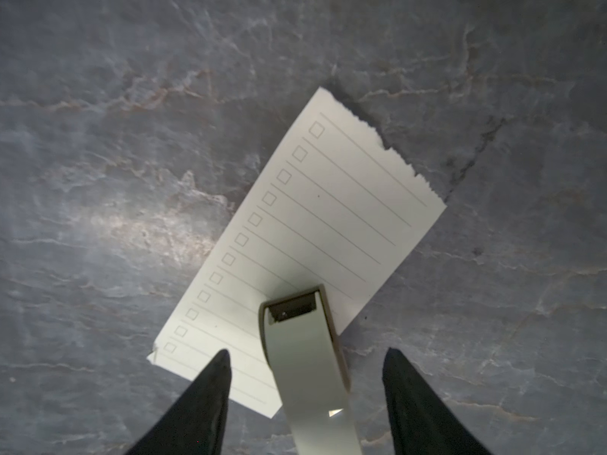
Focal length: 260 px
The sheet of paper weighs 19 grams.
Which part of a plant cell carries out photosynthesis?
The chloroplast

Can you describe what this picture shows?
A pale object that looks like a stapler lies partly over a torn sheet of lined paper on a grey marbled surface, with two dark gripper fingers on either side of it.

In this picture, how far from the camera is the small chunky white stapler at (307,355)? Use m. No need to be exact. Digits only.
0.09

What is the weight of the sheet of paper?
19 grams

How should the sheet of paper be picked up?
Move whatever is resting on it first, then lift it gently by an edge so it doesn't rip.

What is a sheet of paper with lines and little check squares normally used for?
It is used for writing a list of tasks or items and ticking them off.

